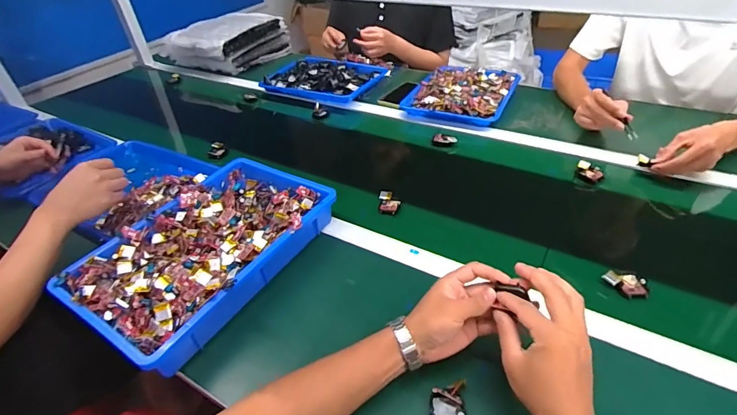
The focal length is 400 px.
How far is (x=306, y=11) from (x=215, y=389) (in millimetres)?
2364

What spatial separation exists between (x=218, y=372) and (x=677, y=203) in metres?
0.848

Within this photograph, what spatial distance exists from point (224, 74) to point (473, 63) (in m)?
0.998

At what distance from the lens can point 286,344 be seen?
566 millimetres

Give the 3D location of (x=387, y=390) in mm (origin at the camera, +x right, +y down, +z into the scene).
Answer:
(21, 209, 455)

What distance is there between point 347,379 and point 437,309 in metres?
0.121

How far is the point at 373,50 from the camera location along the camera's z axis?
1.185m

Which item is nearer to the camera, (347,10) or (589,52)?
(589,52)

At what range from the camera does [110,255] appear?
60.7 cm

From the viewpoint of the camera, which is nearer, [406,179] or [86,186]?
[86,186]

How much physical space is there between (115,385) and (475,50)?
5.384 feet

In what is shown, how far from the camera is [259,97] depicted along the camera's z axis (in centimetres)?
113.3

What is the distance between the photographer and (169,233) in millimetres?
654

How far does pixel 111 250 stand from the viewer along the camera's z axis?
1.994 feet

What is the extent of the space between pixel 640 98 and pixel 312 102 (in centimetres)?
83.5

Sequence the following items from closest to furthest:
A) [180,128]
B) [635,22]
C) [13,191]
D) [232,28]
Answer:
[13,191] → [635,22] → [232,28] → [180,128]

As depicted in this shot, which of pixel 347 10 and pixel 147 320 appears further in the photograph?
pixel 347 10

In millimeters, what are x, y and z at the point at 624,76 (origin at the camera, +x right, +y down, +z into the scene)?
(640, -328, 995)

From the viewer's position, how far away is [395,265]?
61.2 cm

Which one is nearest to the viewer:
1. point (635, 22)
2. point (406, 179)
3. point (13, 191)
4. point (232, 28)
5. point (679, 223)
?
point (13, 191)

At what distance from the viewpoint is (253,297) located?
583 millimetres

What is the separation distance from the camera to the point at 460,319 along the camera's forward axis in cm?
43.0

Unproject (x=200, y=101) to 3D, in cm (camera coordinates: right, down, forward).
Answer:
(-60.1, -38.0, 142.1)
